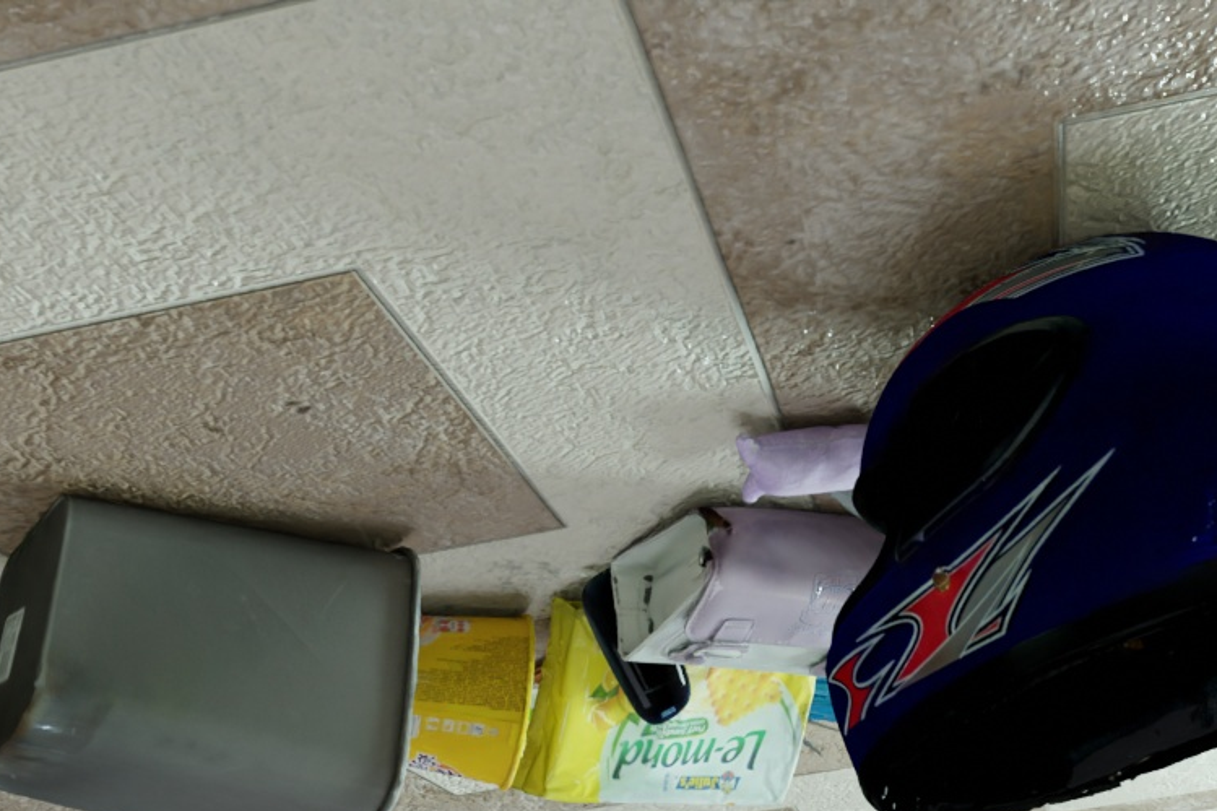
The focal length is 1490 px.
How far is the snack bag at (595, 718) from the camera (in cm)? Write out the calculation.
Edge pixels: (535, 694), (801, 750)
Actual size ≈ 21.7 cm
Size in the image = √((801 − 535)² + (750 − 694)²) = 272 px
Distance from the camera = focal length × actual size / size in the image = 1490 × 21.7 / 272 = 118.9 cm
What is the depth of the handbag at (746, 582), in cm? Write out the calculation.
Edge pixels: (608, 564), (860, 582)
Actual size ≈ 18.0 cm
Size in the image = √((860 − 608)² + (582 − 564)²) = 253 px
Distance from the camera = focal length × actual size / size in the image = 1490 × 18.0 / 253 = 106.0 cm
